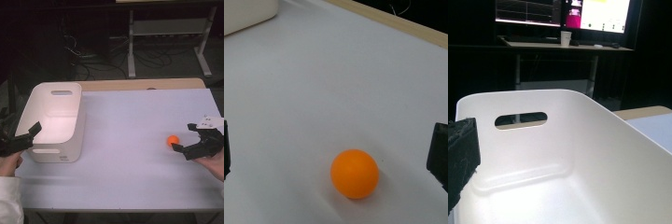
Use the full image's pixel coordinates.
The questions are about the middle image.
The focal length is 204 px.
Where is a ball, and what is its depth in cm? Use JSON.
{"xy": [354, 173], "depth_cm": 16.0}
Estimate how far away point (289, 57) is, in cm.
32.4
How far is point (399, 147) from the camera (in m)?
0.213
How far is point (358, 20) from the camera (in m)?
0.399
